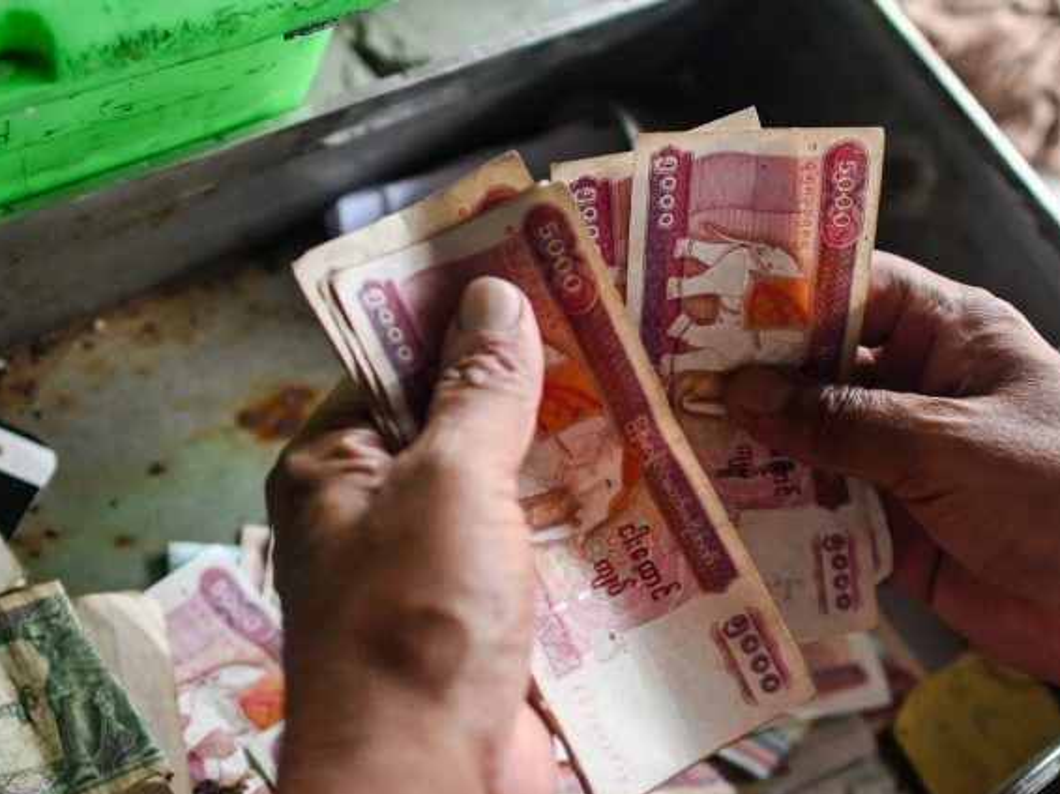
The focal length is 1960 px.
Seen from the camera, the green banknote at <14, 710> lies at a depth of 54.7 cm.
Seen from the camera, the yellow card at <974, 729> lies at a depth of 63.4 cm.
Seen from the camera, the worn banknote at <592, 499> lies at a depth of 54.4 cm.
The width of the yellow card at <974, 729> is 4.9 cm.
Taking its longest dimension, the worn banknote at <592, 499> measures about 16.0 cm.
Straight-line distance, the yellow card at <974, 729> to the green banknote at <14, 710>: 30.2 cm.
